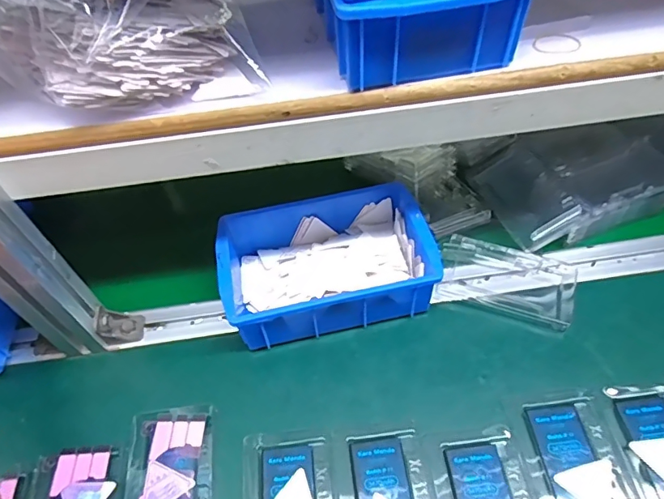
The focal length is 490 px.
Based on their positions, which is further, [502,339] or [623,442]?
[502,339]

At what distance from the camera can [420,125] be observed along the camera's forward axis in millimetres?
372

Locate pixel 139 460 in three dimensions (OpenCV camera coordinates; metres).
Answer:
(-0.162, 0.178, 0.413)

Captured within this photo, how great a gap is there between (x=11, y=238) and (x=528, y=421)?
43.9 centimetres

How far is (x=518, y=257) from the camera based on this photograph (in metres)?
0.510

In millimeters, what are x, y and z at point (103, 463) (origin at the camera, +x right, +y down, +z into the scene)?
(-193, 181, 413)

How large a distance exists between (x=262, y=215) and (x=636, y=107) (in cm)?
34.6

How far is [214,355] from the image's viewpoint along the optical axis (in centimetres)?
47.3

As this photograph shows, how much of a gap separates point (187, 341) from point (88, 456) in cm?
12.7

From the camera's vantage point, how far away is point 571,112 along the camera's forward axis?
37.9 centimetres

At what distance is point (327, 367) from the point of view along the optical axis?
0.457 m

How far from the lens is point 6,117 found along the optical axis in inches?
13.52

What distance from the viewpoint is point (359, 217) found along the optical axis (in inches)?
21.15

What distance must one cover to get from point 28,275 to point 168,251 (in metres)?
0.337

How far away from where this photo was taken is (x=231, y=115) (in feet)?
1.121

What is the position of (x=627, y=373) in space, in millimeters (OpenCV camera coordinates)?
(268, 113, 443)

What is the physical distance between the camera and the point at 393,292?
0.449m

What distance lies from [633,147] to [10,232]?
2.041 ft

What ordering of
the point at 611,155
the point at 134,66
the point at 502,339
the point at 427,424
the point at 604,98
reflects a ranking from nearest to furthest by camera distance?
the point at 134,66
the point at 604,98
the point at 427,424
the point at 502,339
the point at 611,155

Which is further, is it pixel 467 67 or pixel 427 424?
pixel 427 424

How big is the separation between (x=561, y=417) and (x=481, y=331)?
0.324ft

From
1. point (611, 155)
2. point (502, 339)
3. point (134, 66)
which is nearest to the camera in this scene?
point (134, 66)

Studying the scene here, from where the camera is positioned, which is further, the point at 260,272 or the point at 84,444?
the point at 260,272
